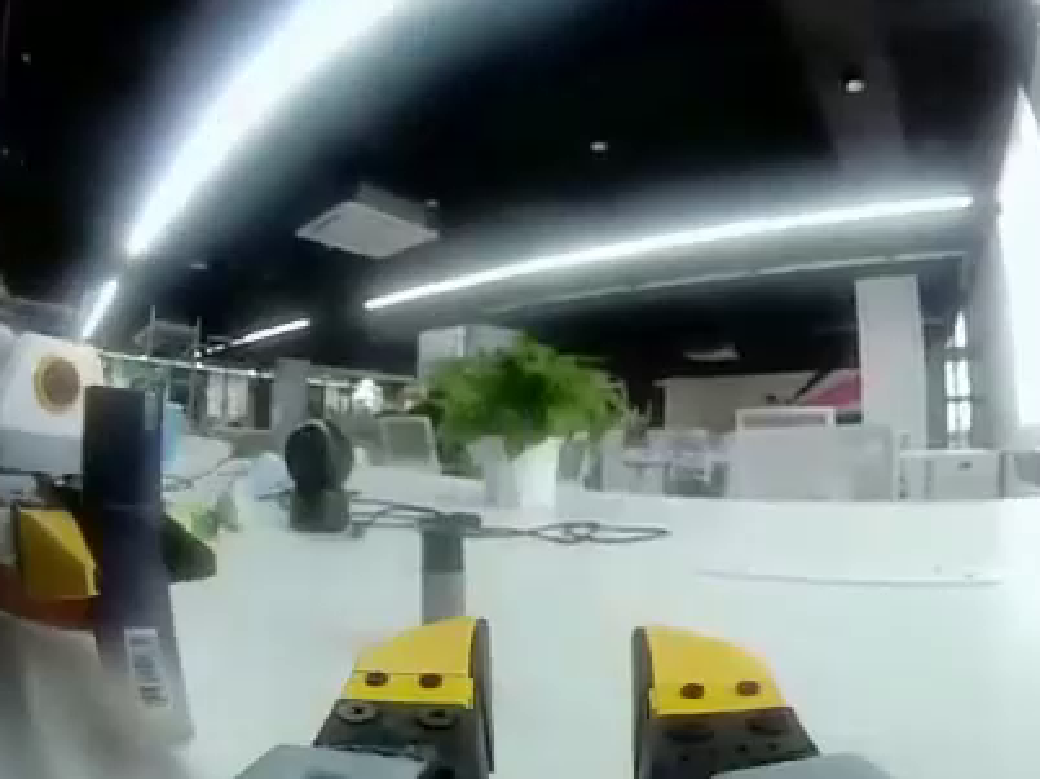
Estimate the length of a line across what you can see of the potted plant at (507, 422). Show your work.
Actual size ≈ 25.4 cm
Endpoints: (477, 460), (562, 353)
Size in the image = sqrt((562 - 477)^2 + (460 - 353)^2) = 137 px
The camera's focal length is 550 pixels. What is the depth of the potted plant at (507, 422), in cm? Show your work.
Distance from the camera = focal length * actual size / size in the image = 550 * 25.4 / 137 = 102.0 cm
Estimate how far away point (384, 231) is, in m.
3.960
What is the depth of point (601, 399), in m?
0.992
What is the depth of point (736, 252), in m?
4.582
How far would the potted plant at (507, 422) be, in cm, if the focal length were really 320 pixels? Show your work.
Distance from the camera = focal length * actual size / size in the image = 320 * 25.4 / 137 = 59.3 cm
